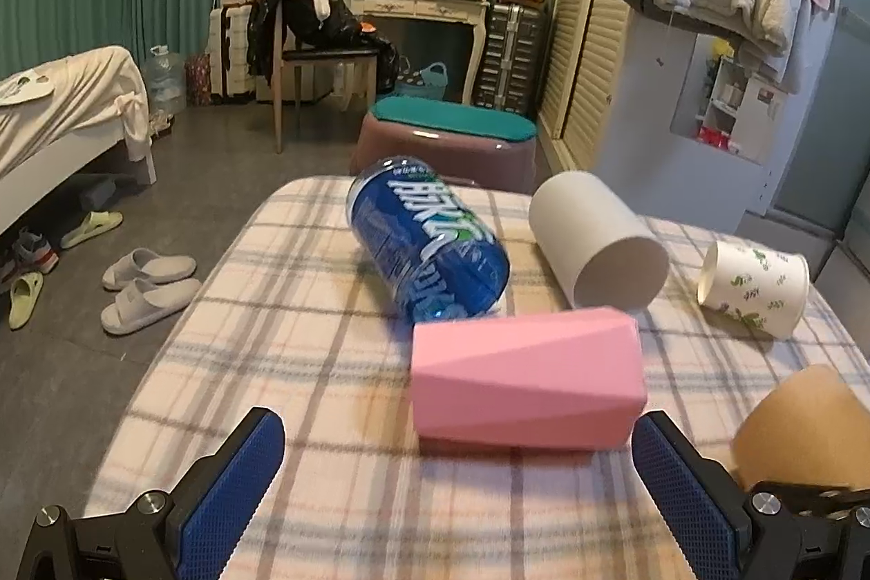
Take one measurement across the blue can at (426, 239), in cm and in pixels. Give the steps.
Real size ≈ 6.0 cm
Endpoints: (377, 268), (474, 213)
Apparent size = √((474 − 377)² + (268 − 213)²) = 112 px
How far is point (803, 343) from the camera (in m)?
0.282
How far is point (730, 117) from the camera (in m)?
1.186
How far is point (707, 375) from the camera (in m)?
0.243
